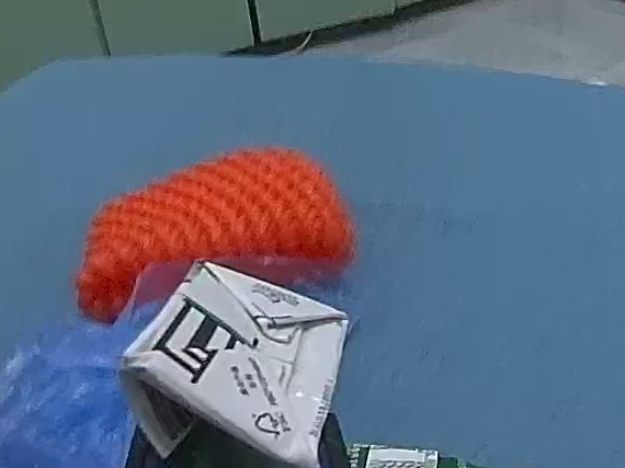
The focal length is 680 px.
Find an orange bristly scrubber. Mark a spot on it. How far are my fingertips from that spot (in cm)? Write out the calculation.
Where the fingertips would meet: at (241, 447), depth ≈ 12.9 cm
Orange bristly scrubber: at (256, 200), depth ≈ 26.4 cm
Forward = object depth - fingertip depth = 26.4 - 12.9 = 13.5 cm
Right of the fingertips ≈ 0.7 cm
Down from the fingertips ≈ -6.1 cm
Straight-line distance = sqrt(forward^2 + right^2 + down^2) = sqrt(13.5^2 + 0.7^2 + (-6.1)^2) = 14.8 cm
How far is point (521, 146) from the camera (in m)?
0.334
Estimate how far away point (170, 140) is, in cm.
40.4
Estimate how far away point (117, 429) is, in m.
0.161
